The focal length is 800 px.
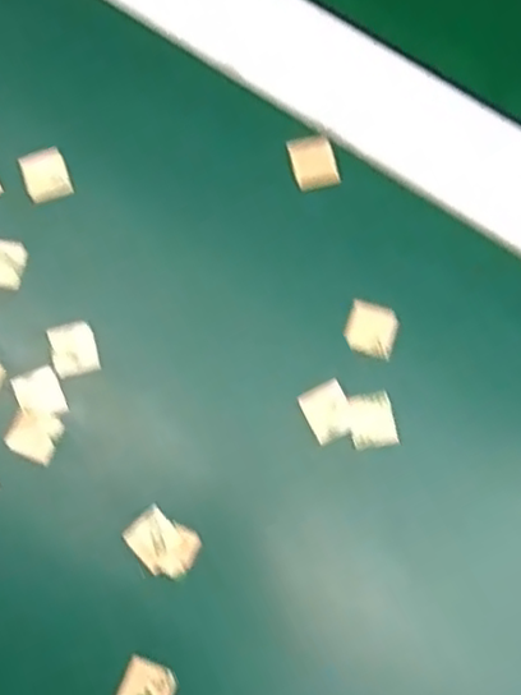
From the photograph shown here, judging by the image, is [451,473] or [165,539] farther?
[451,473]

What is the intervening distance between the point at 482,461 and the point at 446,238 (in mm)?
101

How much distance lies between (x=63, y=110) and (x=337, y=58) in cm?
10.6

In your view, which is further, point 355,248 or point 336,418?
point 355,248

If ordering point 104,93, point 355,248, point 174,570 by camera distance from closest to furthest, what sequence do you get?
point 174,570, point 104,93, point 355,248

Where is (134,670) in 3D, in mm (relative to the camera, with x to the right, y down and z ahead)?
(-42, 107, 262)

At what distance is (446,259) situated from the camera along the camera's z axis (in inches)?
13.01

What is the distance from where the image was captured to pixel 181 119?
0.303 metres

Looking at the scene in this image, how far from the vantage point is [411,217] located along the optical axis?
12.71 inches

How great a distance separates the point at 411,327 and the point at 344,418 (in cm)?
8.2

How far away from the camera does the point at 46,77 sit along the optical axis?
0.998 feet

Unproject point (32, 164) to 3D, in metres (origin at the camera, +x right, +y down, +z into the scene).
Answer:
(-0.084, -0.068, 0.292)

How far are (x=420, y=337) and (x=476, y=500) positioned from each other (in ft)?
0.253

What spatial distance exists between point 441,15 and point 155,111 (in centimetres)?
15.6

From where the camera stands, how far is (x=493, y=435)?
1.160 ft

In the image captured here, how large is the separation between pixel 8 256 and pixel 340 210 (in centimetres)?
13.0

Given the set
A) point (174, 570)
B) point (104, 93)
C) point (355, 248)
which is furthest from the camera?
point (355, 248)

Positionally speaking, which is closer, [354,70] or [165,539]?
[165,539]

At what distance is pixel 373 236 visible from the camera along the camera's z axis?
328 millimetres

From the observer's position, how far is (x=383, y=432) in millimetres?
281

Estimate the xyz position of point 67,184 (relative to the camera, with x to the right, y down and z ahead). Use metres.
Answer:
(-0.072, -0.061, 0.294)

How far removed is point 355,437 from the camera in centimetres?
28.0

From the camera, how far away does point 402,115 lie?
30.2 centimetres
